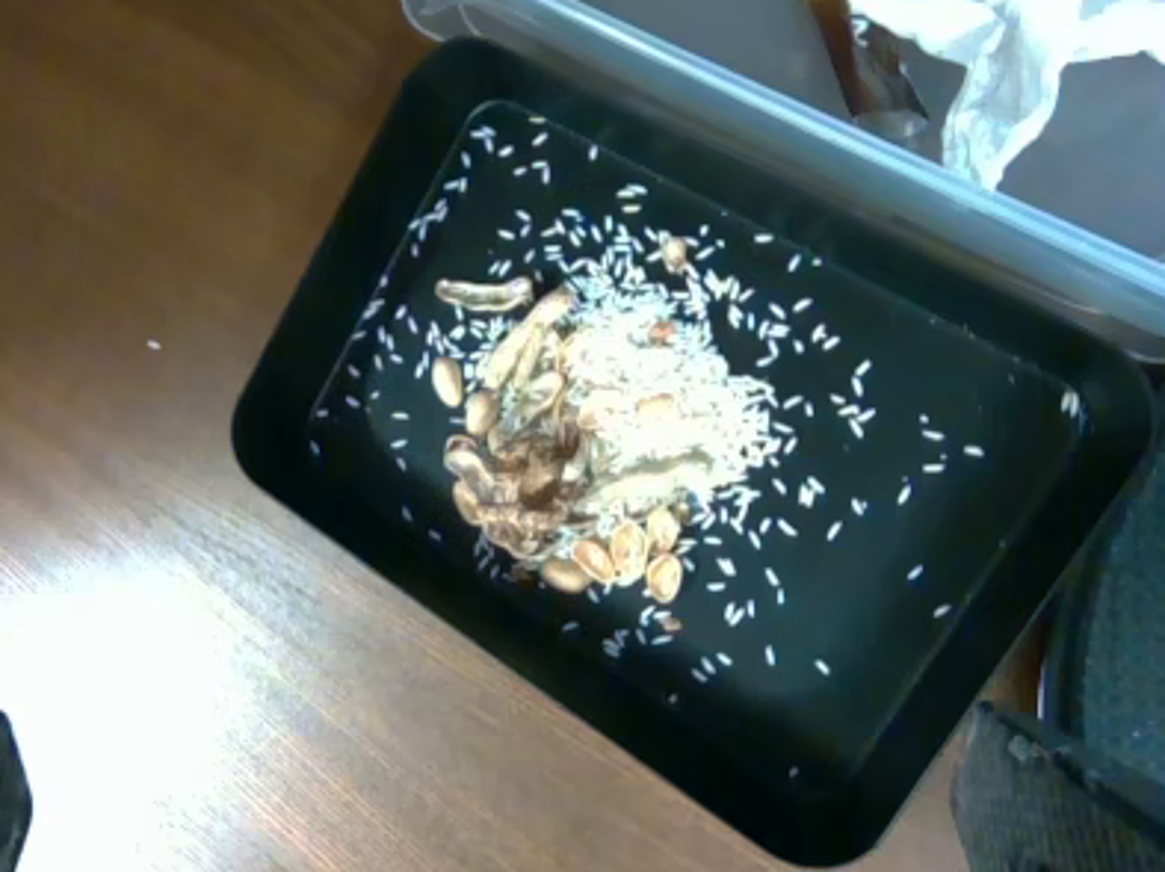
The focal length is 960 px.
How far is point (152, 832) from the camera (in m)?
0.435
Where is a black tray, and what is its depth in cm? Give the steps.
Position in the image: (796, 740)
Edges: (342, 210), (1009, 643)
Size in the image = √((1009 - 342)² + (643 - 210)²) = 795 px
Physical size ≈ 28.1 cm
Depth = focal length × physical size / size in the image = 960 × 28.1 / 795 = 33.9 cm
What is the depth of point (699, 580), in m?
0.352
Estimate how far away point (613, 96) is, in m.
0.349
